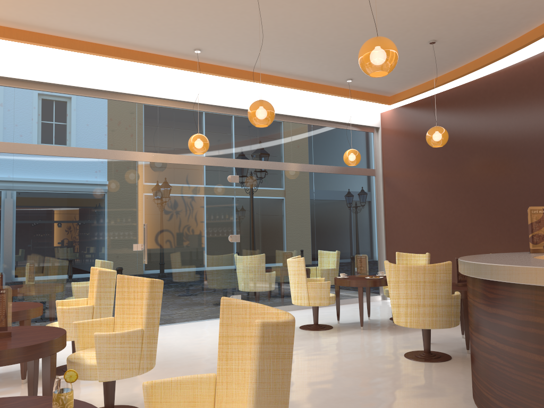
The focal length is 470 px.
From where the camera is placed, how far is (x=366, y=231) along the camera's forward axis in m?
9.35

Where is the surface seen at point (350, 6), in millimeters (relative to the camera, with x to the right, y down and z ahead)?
(934, -2337, 5579)

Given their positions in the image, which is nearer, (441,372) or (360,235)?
(441,372)

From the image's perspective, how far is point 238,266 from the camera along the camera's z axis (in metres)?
7.86

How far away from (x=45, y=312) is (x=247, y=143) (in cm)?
404

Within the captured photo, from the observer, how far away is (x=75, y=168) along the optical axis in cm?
668

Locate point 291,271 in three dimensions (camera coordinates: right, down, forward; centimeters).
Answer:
(28, 94, 660)

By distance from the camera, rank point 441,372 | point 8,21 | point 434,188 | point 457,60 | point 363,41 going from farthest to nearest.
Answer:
point 434,188 → point 457,60 → point 363,41 → point 8,21 → point 441,372

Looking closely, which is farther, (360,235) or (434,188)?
(360,235)

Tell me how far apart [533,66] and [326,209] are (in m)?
4.03

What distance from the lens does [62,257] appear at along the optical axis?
21.3 ft

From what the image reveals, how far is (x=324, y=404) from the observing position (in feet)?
11.9

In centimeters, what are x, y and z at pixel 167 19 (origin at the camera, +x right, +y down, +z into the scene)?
(-129, -227, 579)

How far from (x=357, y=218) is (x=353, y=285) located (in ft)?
9.44

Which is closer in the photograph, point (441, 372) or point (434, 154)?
point (441, 372)

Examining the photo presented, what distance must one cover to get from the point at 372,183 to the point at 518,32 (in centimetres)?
389

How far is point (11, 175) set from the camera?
20.5 ft

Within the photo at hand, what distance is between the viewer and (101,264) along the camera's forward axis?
6.76m

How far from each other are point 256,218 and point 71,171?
9.97 ft

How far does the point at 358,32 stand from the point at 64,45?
390cm

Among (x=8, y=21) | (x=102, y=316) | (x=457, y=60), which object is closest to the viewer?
(x=102, y=316)

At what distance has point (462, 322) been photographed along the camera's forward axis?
5.83 metres

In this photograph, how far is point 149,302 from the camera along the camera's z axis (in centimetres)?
334
